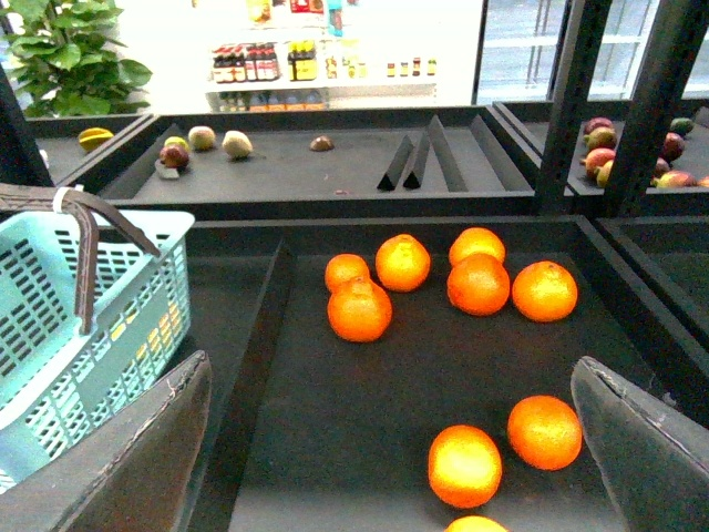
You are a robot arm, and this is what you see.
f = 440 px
point <515, 417> or point <382, 273> in front: Point <515, 417>.
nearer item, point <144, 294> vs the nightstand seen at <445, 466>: Not in this picture.
depth of point <334, 444>: 21.5 in.
